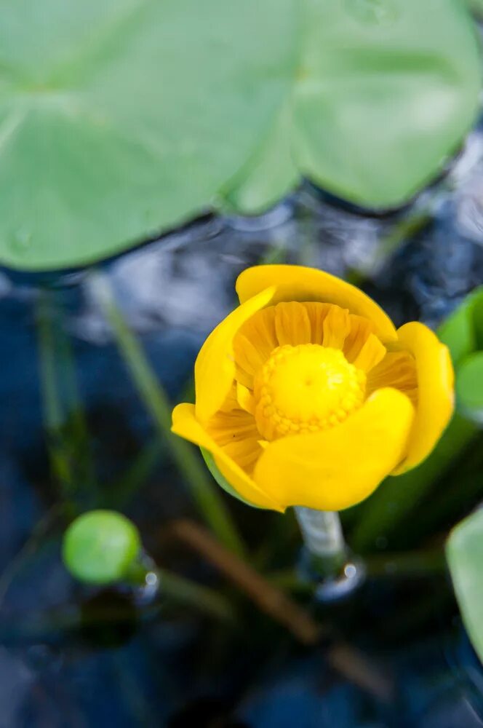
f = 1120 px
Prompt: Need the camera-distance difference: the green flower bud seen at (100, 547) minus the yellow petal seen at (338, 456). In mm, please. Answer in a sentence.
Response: It's 51 millimetres farther away.

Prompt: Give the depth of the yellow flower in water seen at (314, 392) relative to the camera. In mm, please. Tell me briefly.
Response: 171 millimetres from the camera.

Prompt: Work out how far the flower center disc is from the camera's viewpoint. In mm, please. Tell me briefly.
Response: Approximately 172 millimetres.

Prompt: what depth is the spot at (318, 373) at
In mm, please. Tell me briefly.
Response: 173 millimetres from the camera.

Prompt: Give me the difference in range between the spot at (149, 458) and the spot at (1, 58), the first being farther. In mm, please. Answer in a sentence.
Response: Depth difference is 57 millimetres.

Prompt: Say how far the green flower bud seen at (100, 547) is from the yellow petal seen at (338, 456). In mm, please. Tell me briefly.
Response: approx 69 millimetres

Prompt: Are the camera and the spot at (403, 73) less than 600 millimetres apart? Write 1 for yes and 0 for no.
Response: 1

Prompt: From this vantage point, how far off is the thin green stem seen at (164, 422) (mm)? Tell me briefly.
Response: About 270 millimetres.

